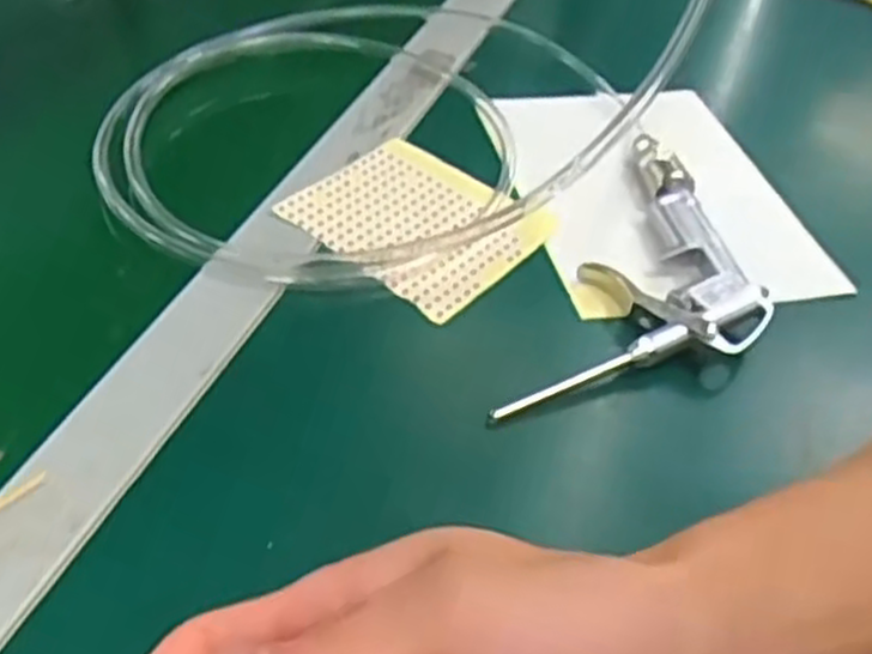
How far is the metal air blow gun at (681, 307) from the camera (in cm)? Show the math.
Edge pixels: (647, 134), (496, 424)
Physical span ≈ 15.5 cm
Span in the image = √((647 − 496)² + (424 − 134)²) = 327 px
Focal length ≈ 940 px
Distance = focal length × physical span ÷ span in the image = 940 × 15.5 ÷ 327 = 44.6 cm
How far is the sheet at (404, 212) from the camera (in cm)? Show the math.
Edge pixels: (273, 207), (552, 228)
Physical span ≈ 14.4 cm
Span in the image = √((552 − 273)² + (228 − 207)²) = 280 px
Distance = focal length × physical span ÷ span in the image = 940 × 14.4 ÷ 280 = 48.3 cm
